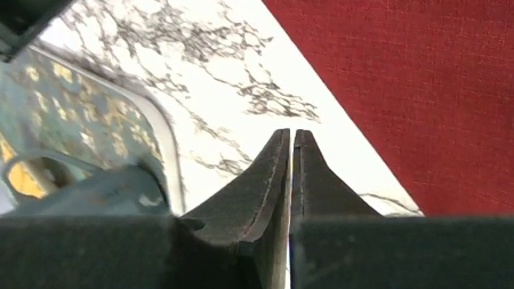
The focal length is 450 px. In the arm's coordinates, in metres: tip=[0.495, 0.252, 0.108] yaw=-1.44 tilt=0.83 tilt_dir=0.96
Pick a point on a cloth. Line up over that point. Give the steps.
Cloth: at (491, 9)
Where the gripper would land: (410, 72)
Error right in the picture ~ 0.033 m
Error up in the picture ~ 0.033 m
Picture right, in the arm's axes = (cos(yaw), sin(yaw)) = (cos(-1.44), sin(-1.44)) = (0.130, -0.991)
Picture up, in the arm's axes = (-sin(yaw), cos(yaw)) = (0.991, 0.130)
Move = error right * picture right + error up * picture up = 0.033 * (0.130, -0.991) + 0.033 * (0.991, 0.130) = (0.037, -0.028) m
Goal = tip + move = (0.495, 0.252) + (0.037, -0.028) = (0.532, 0.224) m
Distance to move = sqrt(0.037**2 + (-0.028)**2) = 0.046 m
Lined up already (within 0.02 m)? 0.046 >= 0.02, so no
